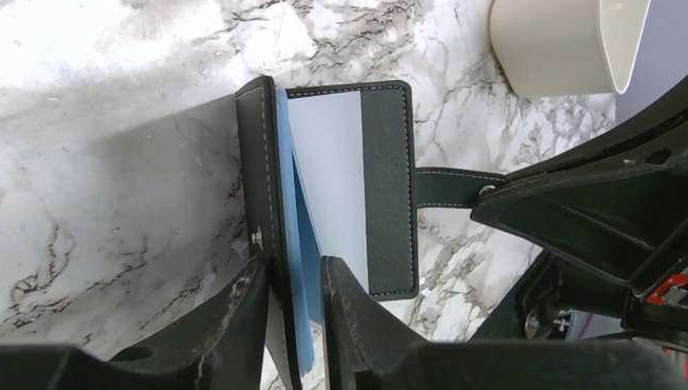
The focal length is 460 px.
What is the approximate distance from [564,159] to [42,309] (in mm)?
227

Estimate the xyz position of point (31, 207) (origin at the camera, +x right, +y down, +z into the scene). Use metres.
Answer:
(-0.103, 0.004, 0.144)

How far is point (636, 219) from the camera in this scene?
8.39 inches

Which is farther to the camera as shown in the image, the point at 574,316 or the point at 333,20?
the point at 574,316

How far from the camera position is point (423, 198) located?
0.751ft

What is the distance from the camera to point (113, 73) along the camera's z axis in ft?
0.528

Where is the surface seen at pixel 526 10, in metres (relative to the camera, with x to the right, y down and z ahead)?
(0.132, -0.135, 0.343)

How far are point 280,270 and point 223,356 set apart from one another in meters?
0.055

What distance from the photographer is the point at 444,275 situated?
34.1 centimetres

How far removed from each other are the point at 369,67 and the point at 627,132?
13.3cm

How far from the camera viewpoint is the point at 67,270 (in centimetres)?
15.3

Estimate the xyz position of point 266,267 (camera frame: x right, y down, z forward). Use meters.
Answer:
(-0.025, 0.023, 0.144)

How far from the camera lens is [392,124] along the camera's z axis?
20.3 centimetres

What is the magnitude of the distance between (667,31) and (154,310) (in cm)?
70.1

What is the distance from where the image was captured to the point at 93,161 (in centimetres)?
15.7

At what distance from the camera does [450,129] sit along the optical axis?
1.095ft

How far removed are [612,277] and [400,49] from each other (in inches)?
6.75

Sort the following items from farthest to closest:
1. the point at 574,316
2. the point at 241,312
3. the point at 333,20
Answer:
the point at 574,316 → the point at 333,20 → the point at 241,312

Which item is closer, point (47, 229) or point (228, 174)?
point (47, 229)

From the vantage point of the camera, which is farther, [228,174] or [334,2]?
[334,2]

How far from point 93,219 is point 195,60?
75 mm

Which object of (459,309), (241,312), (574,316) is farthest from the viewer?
(574,316)

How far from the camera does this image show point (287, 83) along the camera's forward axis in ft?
0.725
